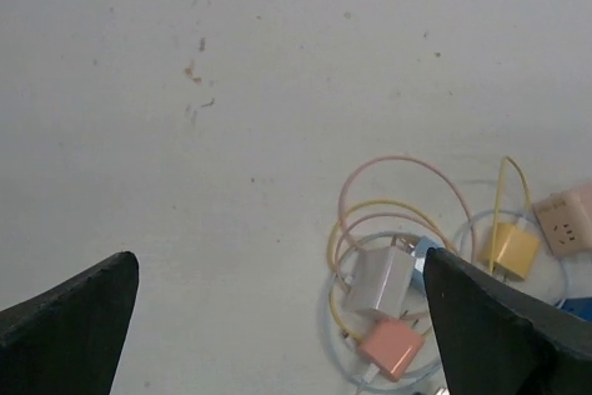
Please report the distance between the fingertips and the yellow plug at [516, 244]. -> 371 millimetres
